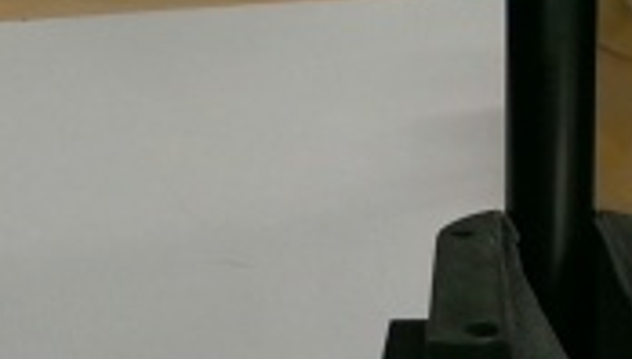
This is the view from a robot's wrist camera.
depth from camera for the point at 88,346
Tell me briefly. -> Roughly 0.216 m from the viewpoint.
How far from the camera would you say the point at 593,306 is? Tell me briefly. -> About 0.087 m from the camera.
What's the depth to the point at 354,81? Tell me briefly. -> It's 0.361 m away.
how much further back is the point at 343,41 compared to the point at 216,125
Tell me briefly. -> Roughly 0.076 m.
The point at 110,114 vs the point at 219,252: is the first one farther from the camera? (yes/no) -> Yes.
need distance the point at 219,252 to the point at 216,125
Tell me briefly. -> Just about 0.084 m.
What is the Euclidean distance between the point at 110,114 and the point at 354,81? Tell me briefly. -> Somewhere around 0.102 m.
